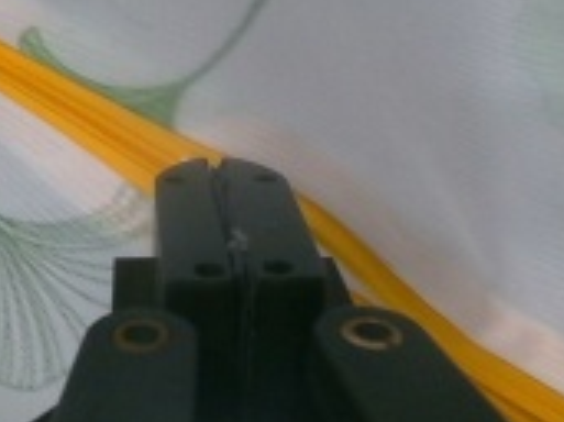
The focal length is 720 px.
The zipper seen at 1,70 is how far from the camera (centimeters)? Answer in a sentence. The estimated depth of the zipper seen at 1,70 from the camera is 15.7 centimeters.
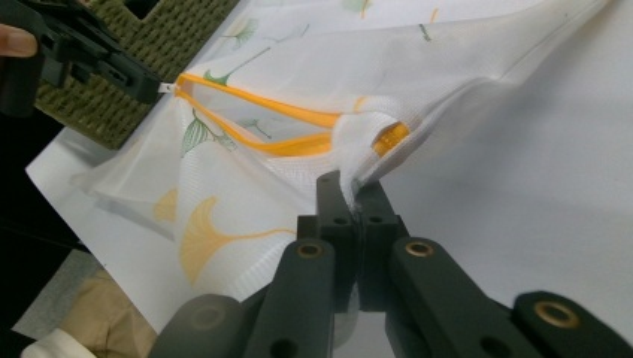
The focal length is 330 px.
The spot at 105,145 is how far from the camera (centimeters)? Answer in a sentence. The estimated depth of the spot at 105,145 from the camera is 39.7 centimeters.
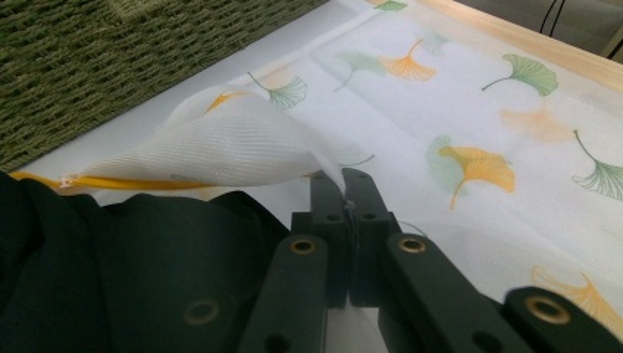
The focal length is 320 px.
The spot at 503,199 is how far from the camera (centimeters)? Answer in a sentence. The estimated depth of the spot at 503,199 from the camera is 21.8 centimeters.
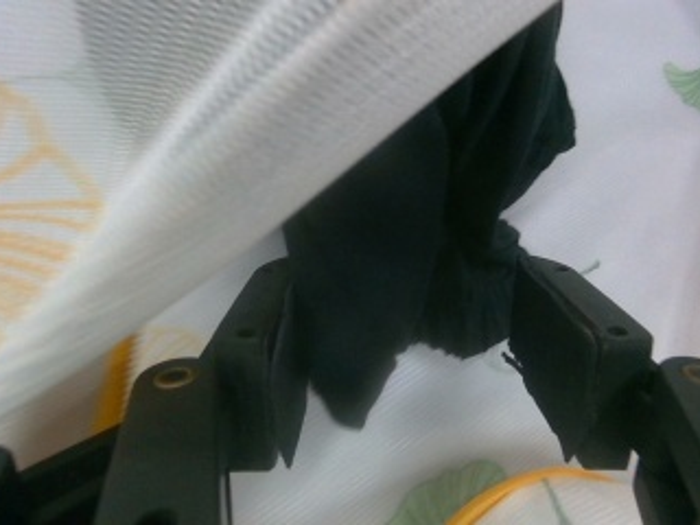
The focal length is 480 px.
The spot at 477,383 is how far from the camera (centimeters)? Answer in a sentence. The estimated depth of the spot at 477,383 from the camera is 14.4 centimeters.
